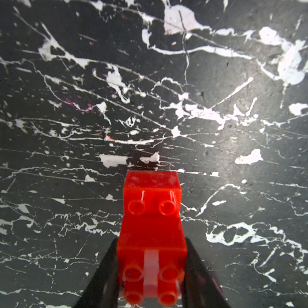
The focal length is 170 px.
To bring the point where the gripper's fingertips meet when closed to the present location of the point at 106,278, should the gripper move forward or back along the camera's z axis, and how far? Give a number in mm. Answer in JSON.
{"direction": "back", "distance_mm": 35}

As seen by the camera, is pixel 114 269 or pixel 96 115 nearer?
pixel 114 269

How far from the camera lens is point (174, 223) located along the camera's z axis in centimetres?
8.5

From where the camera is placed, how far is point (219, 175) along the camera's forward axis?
0.426 ft

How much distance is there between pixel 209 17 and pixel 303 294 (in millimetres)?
262

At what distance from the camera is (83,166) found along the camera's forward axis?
12.5 cm

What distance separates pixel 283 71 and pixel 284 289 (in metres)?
0.203

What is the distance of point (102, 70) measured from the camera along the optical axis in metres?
0.101

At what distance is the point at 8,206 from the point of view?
137 millimetres

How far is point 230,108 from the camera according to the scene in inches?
4.37

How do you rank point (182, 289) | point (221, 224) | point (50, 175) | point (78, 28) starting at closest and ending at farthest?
point (182, 289) < point (78, 28) < point (50, 175) < point (221, 224)

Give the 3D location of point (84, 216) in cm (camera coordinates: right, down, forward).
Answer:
(-5.7, 4.8, 14.2)

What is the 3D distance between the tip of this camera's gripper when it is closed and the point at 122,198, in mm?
49

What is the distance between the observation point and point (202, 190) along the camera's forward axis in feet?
0.441

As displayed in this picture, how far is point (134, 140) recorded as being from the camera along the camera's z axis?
0.118 meters

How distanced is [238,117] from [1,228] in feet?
0.674

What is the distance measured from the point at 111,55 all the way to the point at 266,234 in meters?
0.181

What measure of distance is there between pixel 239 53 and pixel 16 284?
0.879ft

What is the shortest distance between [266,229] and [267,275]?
5.9 centimetres

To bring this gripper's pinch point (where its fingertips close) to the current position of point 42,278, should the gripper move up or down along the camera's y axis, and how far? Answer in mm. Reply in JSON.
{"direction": "down", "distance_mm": 66}

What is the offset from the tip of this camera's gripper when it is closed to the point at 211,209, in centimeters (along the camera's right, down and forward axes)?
(4.8, -0.6, 4.6)

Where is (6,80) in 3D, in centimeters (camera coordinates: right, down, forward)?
(-9.0, -4.2, 10.2)

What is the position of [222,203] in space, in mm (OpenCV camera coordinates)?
(55, 37, 139)

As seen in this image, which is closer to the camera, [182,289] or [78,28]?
[182,289]

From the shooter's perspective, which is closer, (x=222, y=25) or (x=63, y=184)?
(x=222, y=25)

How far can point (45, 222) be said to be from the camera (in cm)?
14.4

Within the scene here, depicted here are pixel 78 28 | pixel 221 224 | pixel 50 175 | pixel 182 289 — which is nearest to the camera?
pixel 182 289
